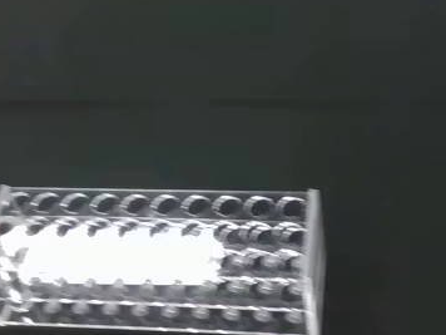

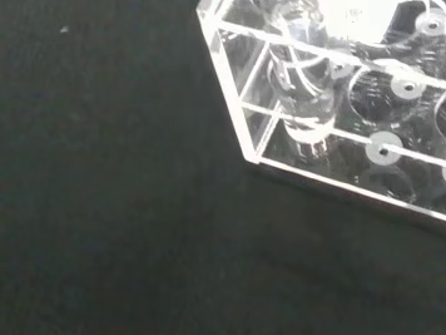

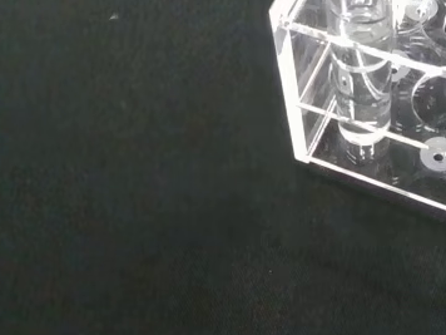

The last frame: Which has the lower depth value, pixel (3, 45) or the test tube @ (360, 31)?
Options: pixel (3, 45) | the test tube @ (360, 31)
the test tube @ (360, 31)
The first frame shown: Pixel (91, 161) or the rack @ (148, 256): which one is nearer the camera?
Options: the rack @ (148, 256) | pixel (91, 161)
the rack @ (148, 256)
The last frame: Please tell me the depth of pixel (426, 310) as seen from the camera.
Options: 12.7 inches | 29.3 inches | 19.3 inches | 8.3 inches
8.3 inches
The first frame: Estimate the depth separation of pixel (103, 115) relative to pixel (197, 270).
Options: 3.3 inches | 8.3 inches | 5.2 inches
8.3 inches
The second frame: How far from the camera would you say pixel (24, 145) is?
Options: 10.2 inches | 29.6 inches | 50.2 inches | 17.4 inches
10.2 inches
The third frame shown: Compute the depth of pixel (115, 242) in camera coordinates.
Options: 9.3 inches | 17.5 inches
9.3 inches
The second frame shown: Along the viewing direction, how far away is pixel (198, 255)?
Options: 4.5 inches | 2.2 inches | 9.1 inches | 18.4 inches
9.1 inches
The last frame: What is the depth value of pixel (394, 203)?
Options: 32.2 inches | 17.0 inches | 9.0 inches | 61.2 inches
9.0 inches
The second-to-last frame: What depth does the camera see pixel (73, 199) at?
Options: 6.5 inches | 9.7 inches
9.7 inches
